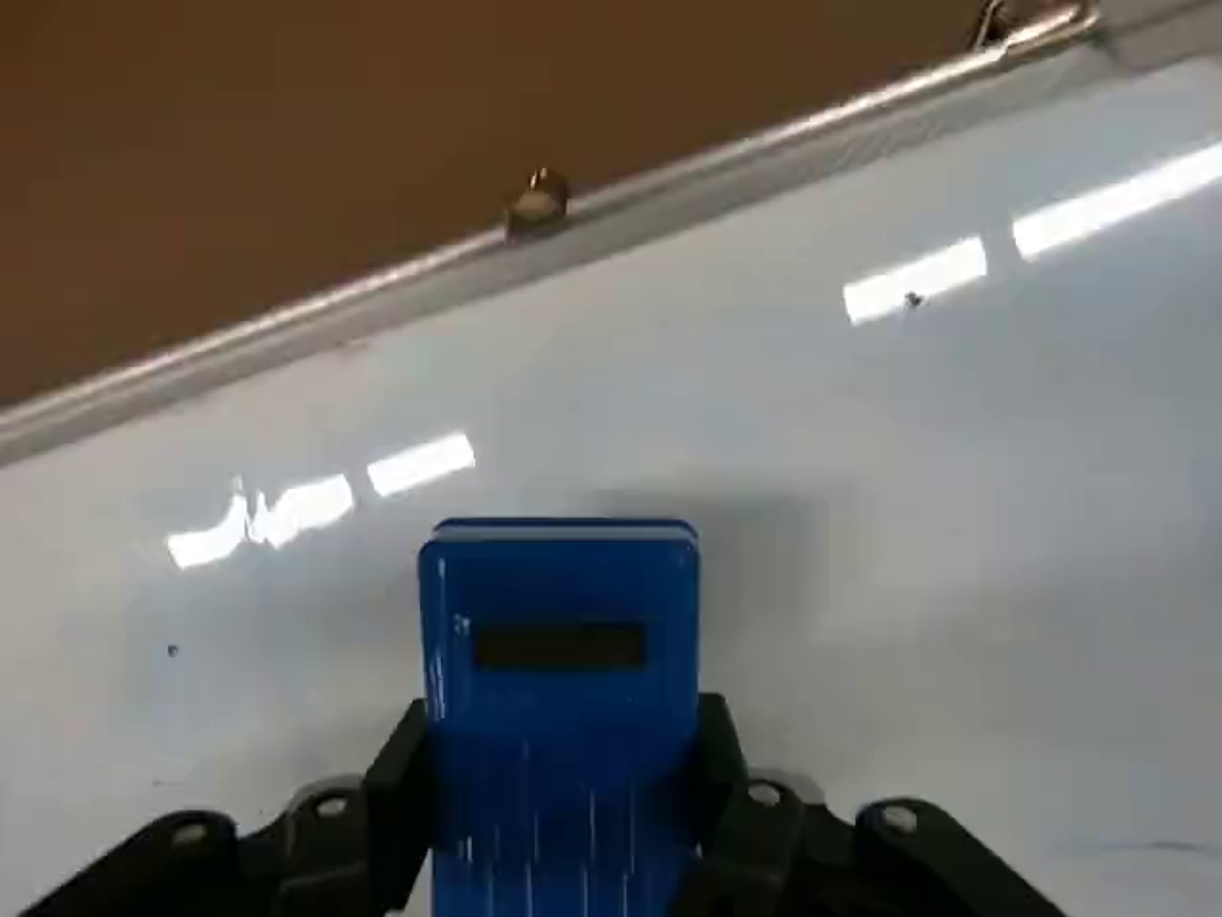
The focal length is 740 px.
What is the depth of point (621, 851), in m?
0.131
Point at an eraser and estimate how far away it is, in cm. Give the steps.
Location: (562, 648)
Opposite edges: (430, 717), (695, 717)
Apparent size = 695 - 430 = 265 px
True size: about 4.6 cm
Distance from the camera = focal length * true size / apparent size = 740 * 4.6 / 265 = 12.8 cm
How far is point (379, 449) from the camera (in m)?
0.201
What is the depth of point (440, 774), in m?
0.130
